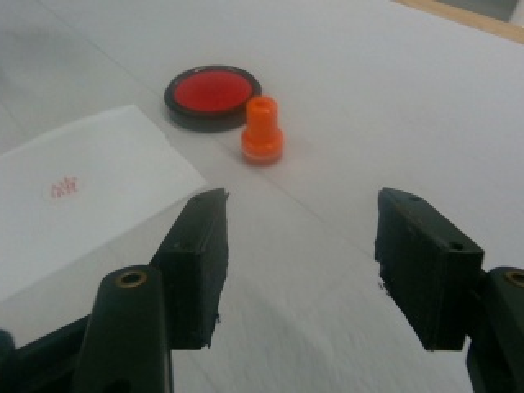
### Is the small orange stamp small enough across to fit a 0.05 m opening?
Yes.

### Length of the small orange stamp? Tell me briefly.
I'd put the small orange stamp at 0.040 m.

